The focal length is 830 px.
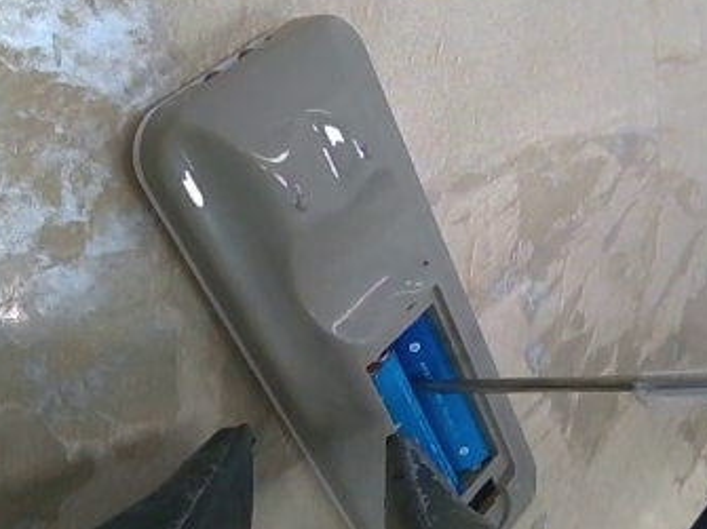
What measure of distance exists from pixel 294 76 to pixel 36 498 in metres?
0.08

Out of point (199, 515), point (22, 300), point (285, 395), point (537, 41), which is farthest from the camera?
point (537, 41)

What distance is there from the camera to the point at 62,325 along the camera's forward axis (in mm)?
138

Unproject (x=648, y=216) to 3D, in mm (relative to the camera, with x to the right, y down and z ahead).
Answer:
(94, -15, 262)

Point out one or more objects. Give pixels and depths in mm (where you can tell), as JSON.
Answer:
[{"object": "thin screwdriver", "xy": [623, 384]}, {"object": "blue batteries", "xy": [431, 407], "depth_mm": 174}]

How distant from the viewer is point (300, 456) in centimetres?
17.6

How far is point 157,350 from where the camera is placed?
15.0cm

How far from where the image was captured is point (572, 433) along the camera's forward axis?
0.809 feet

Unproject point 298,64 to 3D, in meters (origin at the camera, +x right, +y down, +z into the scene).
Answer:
(-0.009, -0.034, 0.142)

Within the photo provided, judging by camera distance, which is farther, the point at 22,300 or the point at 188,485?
the point at 22,300

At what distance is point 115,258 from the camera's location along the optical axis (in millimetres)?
143

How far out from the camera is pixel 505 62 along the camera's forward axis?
0.677 ft

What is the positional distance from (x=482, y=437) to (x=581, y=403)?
75 millimetres

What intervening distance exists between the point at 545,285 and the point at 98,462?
0.13 meters

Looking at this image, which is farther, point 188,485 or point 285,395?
point 285,395

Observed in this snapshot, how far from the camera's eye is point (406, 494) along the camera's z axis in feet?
0.36

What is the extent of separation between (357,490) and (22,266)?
0.261ft

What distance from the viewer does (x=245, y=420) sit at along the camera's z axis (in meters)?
0.17
